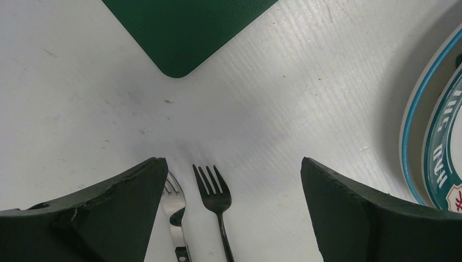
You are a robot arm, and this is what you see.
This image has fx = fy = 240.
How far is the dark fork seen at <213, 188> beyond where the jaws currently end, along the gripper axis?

2.1 cm.

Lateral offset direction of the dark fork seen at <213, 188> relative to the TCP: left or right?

Left.

